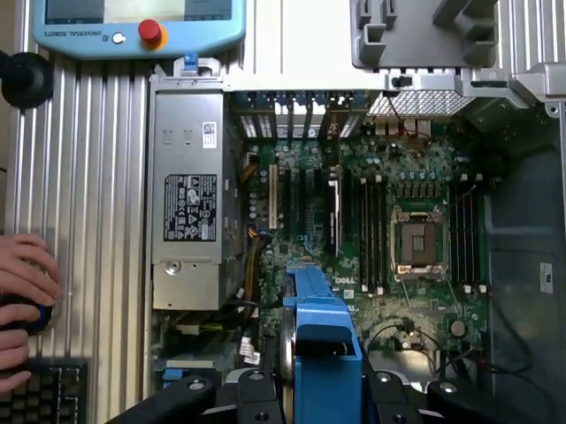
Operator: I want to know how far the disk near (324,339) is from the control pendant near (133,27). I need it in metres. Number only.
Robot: 0.523
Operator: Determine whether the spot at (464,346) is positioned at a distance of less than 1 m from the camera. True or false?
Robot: True
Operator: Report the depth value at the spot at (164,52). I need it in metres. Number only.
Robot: 0.471
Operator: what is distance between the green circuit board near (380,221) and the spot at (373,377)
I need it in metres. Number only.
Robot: 0.390
